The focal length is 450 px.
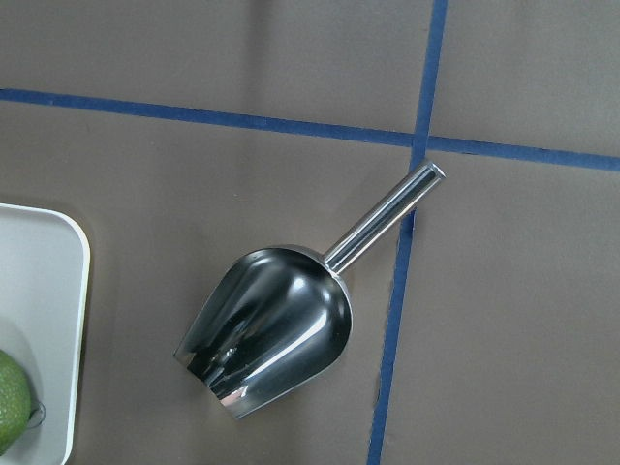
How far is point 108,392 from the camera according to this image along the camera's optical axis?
369 mm

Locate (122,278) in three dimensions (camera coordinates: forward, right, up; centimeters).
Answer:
(36.0, -15.2, -3.8)

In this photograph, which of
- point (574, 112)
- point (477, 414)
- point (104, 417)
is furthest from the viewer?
point (104, 417)

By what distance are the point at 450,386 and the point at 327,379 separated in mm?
95

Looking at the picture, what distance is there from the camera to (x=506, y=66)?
1.063 ft

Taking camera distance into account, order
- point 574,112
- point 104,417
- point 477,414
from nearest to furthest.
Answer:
point 574,112
point 477,414
point 104,417

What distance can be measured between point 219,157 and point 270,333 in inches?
5.50

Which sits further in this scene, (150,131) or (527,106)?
(150,131)

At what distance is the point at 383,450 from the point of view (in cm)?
35.4

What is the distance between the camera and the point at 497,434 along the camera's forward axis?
345 mm

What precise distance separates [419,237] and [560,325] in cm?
12.3

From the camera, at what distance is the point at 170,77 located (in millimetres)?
345

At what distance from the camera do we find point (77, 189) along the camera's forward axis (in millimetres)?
358

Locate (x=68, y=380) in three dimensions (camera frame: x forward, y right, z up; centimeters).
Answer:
(36.6, -19.9, -12.2)

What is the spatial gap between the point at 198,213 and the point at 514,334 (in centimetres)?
26.0

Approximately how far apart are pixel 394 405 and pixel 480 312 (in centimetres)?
9.8

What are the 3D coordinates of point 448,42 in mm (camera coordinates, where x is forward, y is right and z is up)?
(326, 100, 138)

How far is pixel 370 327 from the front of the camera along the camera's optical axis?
13.67 inches

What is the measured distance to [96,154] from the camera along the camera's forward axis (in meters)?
0.35

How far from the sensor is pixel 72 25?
34.8 centimetres

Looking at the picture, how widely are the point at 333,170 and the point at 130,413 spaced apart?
0.26 metres

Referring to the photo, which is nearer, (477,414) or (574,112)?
(574,112)
